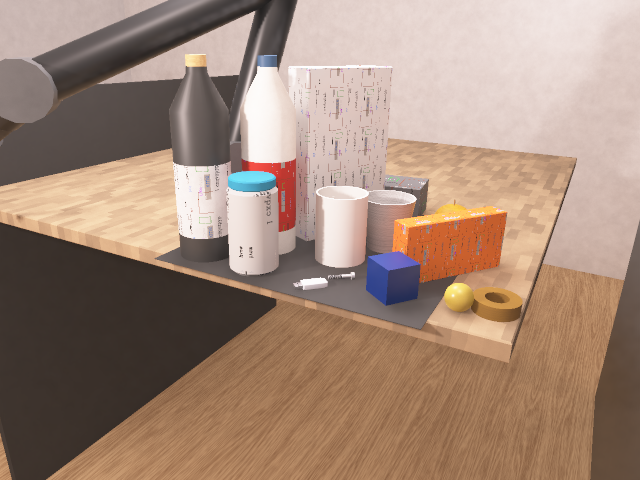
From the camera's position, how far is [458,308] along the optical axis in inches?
26.43

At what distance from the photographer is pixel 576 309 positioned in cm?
253.5

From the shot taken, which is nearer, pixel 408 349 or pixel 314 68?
pixel 314 68

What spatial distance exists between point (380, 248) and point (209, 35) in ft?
11.281

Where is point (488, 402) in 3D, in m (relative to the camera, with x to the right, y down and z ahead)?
(0.608, 0.586, 1.858)

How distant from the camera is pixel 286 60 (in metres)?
3.543

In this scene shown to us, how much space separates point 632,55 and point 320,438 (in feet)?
7.736

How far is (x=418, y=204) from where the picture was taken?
1.016m

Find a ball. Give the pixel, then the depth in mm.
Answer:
[459,297], 666 mm

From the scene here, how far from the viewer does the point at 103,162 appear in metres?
1.467

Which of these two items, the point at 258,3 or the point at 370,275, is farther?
the point at 258,3

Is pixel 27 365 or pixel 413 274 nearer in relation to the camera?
pixel 413 274

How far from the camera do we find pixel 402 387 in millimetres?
1930

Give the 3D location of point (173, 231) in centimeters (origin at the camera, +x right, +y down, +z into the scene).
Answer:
(-27.2, -1.6, 95.5)

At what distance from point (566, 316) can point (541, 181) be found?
4.433 ft

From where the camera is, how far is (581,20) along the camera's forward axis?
2.609m

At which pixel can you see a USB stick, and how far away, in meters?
(311, 284), 0.735 meters

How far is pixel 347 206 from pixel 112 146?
0.978 metres

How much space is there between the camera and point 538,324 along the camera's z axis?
7.841 ft
